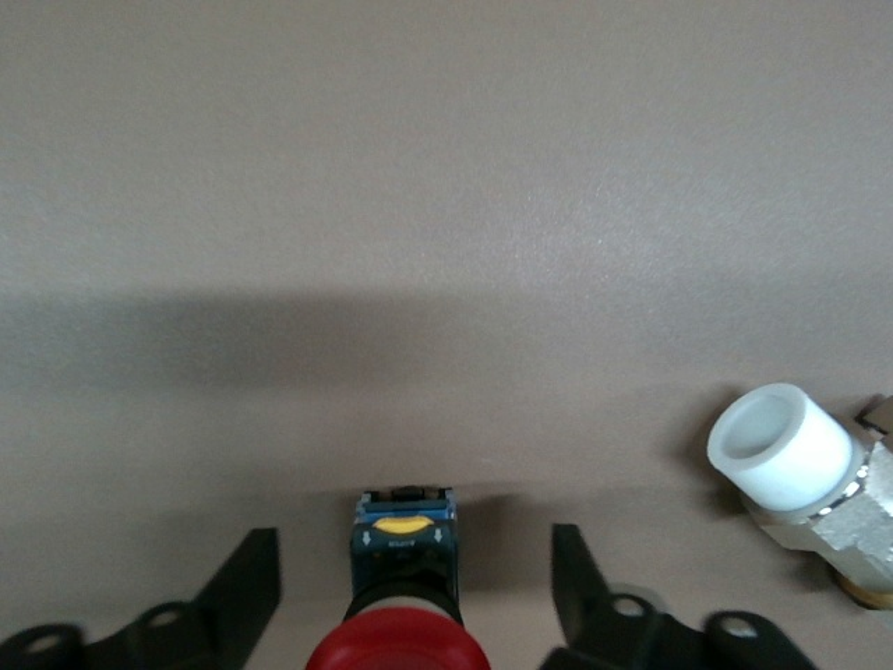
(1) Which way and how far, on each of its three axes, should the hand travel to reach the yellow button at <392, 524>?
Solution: Left by 0.6 cm, then up by 1.3 cm, then back by 1.4 cm.
